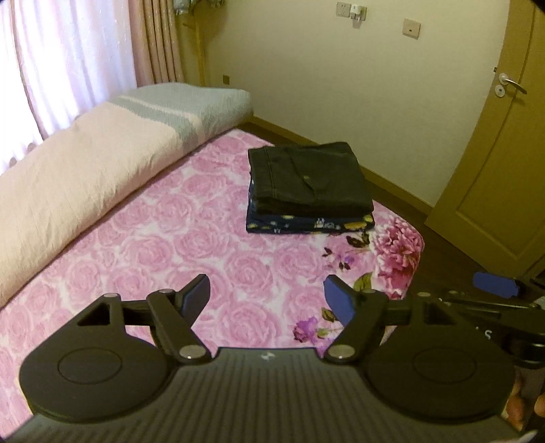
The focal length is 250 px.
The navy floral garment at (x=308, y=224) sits 60.0 cm from the camera.
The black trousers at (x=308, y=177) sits 59.1 cm from the camera.
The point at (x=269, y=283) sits 53.9 cm from the camera.
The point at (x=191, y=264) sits 58.0 cm from the camera.
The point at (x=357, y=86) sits 127.1 cm from the camera.
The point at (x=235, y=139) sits 95.9 cm from the camera.
